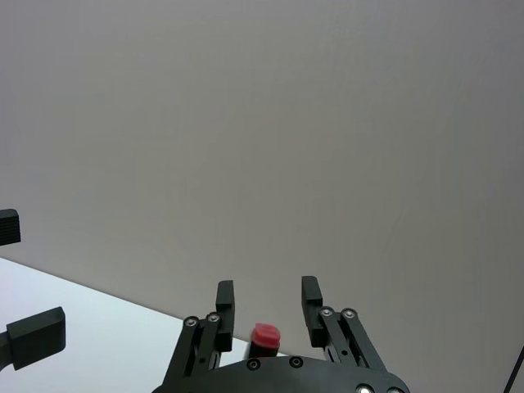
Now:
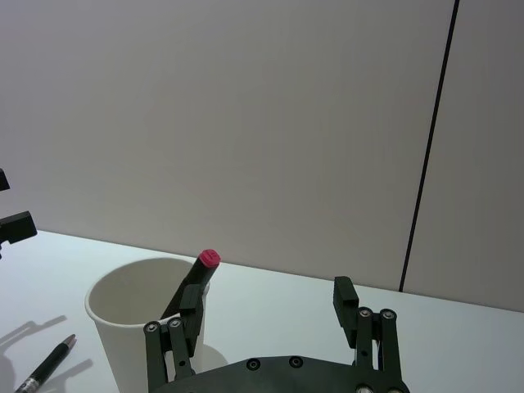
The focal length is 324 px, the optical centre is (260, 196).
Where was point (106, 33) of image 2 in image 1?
[174, 40]
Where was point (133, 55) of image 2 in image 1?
[202, 72]
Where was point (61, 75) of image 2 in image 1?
[101, 80]
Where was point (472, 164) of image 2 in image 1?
out of view
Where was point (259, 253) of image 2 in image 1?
[307, 341]
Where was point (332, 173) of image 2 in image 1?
[431, 261]
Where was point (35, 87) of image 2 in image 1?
[62, 88]
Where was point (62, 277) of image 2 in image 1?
hidden
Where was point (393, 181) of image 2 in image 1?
[512, 285]
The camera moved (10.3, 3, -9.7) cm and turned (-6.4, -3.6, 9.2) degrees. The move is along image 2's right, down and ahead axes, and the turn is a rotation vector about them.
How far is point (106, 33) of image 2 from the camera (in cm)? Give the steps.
In image 1: (174, 40)
Lens distortion: small
With the camera's turn undone = (174, 40) rotated by (6.4, 3.6, -9.2) degrees = (163, 11)
Shift in x = 163 − 106 = 57 px
Pixels from centre = 163 − 260 = -97 px
Depth = (focal length × move right − pixels from centre × move ahead) / shift = (324 × 10.3 − (-97) × (-9.7)) / 57 = (3337.2 − 940.9) / 57 = 2396.3 / 57 = 42.0 cm
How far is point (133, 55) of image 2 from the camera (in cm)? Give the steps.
In image 1: (202, 72)
Lens distortion: small
With the camera's turn undone = (202, 72) rotated by (6.4, 3.6, -9.2) degrees = (198, 40)
Shift in x = 198 − 133 = 65 px
Pixels from centre = 198 − 260 = -62 px
Depth = (focal length × move right − pixels from centre × move ahead) / shift = (324 × 10.3 − (-62) × (-9.7)) / 65 = (3337.2 − 601.4) / 65 = 2735.8 / 65 = 42.1 cm
